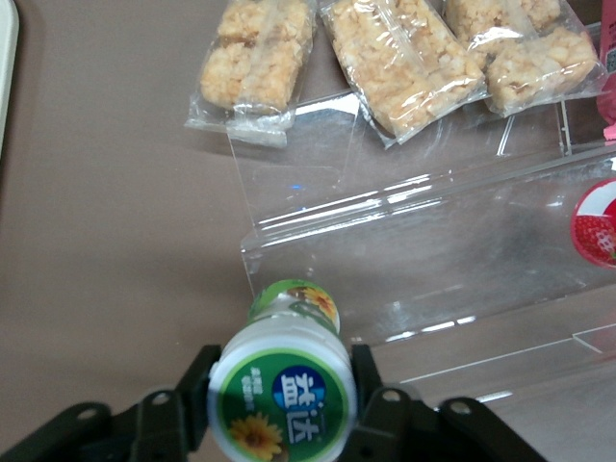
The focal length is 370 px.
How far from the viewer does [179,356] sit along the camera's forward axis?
304 mm

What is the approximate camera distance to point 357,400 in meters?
0.13

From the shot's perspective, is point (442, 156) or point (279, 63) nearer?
point (279, 63)

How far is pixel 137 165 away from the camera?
289 millimetres

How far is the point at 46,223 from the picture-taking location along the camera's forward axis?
0.959 feet

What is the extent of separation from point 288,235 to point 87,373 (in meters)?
0.20

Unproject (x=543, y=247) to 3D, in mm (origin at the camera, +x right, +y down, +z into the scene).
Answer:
(184, 13, 293)

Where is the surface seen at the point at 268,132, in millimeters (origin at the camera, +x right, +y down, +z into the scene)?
(-29, -65, 244)

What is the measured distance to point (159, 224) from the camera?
293 mm

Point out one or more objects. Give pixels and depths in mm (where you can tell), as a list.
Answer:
- clear rack [424,260]
- green gum [283,380]: 125 mm

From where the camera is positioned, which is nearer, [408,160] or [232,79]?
[232,79]

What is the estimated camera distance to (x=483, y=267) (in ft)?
0.98

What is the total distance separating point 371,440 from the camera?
80mm

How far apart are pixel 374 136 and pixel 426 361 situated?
18.8 centimetres

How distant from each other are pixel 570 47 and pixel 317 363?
248 mm

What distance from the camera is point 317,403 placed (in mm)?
126

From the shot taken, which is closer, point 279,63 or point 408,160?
point 279,63

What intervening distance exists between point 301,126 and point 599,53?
0.693 feet
